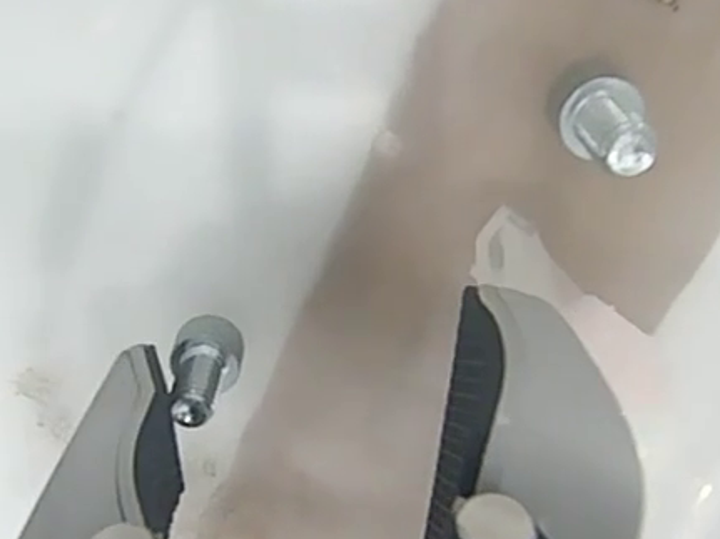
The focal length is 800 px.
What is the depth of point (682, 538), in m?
0.173
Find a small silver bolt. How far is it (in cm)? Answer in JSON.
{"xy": [608, 130], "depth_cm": 11.3}
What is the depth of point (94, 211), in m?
0.132
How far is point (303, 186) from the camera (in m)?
0.129
